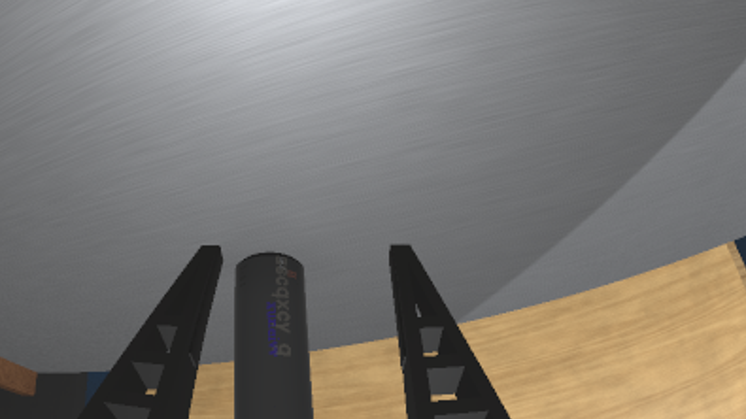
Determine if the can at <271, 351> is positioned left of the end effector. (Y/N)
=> Y.
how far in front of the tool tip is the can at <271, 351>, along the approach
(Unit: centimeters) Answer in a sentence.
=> Looking down the gripper's axis, the fingertips are behind the can at <271, 351> by 8.7 cm.
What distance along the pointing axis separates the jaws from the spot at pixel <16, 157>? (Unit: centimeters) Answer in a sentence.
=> The along-axis distance from the fingertips to the spot at pixel <16, 157> works out to 10.8 cm.
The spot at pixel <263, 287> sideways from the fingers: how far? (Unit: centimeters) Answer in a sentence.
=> The left/right gap between the gripper fingers and the spot at pixel <263, 287> measures 4.2 cm left.
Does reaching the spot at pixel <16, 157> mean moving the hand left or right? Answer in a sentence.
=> With respect to the fingers, the spot at pixel <16, 157> is located on the left.
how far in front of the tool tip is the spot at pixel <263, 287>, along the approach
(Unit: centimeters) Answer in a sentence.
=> The approach-axis offset between the TCP and the spot at pixel <263, 287> is 13.1 cm.
